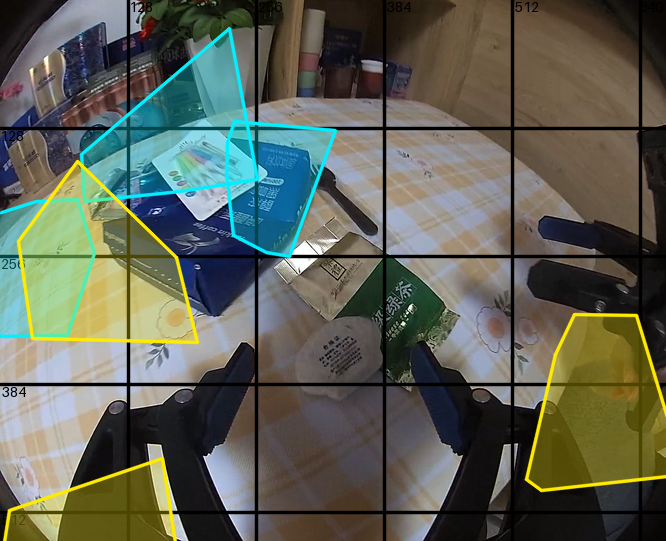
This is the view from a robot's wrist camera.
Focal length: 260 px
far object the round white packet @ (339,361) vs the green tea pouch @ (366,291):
green tea pouch
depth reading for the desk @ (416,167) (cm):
29.0
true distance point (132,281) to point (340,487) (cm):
19.6
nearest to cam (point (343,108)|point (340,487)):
point (340,487)
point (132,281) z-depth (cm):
15.3
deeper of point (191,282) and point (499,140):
point (499,140)
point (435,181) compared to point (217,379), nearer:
point (217,379)
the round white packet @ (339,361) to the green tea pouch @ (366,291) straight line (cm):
4.4
